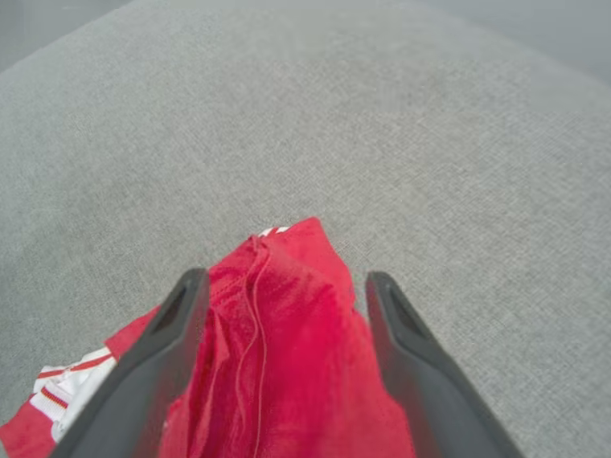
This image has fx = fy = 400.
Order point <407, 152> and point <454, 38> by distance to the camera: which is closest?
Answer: Point <407, 152> sits closer.
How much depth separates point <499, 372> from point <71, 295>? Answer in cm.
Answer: Approximately 5.8 cm.
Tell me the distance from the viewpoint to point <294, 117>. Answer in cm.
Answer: Around 28.9 cm.
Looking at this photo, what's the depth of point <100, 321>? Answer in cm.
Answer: Maybe 22.4 cm.
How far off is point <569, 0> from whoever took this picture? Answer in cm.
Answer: Somewhere near 48.7 cm.
